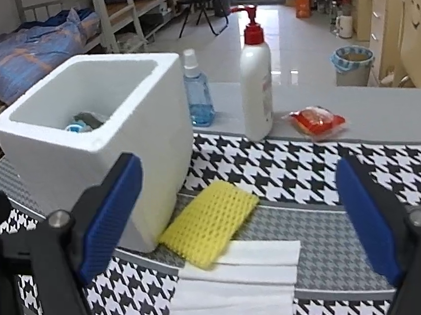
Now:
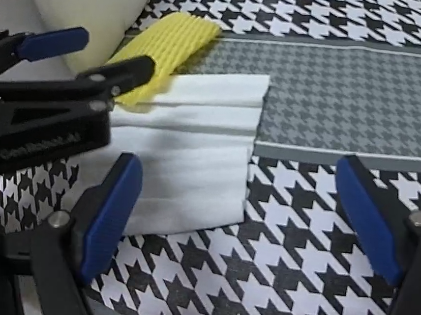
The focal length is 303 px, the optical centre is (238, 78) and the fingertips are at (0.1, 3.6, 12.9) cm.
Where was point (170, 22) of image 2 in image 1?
[217, 191]
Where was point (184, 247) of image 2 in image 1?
out of view
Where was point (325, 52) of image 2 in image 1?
[336, 218]
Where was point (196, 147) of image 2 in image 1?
[256, 295]
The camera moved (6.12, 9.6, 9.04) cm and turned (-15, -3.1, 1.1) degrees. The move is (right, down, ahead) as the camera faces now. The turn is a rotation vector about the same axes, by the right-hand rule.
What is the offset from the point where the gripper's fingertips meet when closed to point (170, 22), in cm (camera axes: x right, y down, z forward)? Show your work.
Match in image 1: (217, 191)
Lens distortion: too large to triangulate
Estimated depth ≈ 27.8 cm
Right of the camera ≈ -6.5 cm
Down from the camera ≈ -5.3 cm
From the fingertips = (right, down, depth) - fingertips = (-6.5, -5.3, 27.8) - (0.1, 3.6, 12.9) = (-6.6, -8.9, 14.9) cm
Would the fingertips close on that exact spot? no
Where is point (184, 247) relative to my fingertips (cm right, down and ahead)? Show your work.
Match in image 1: out of view, so can't triangulate
Estimated depth ≈ 14.2 cm
Right of the camera ≈ -2.9 cm
Down from the camera ≈ 9.1 cm
From the fingertips = (right, down, depth) - fingertips = (-2.9, 9.1, 14.2) - (0.1, 3.6, 12.9) = (-3.0, 5.5, 1.3) cm
Would the fingertips close on that exact spot? no
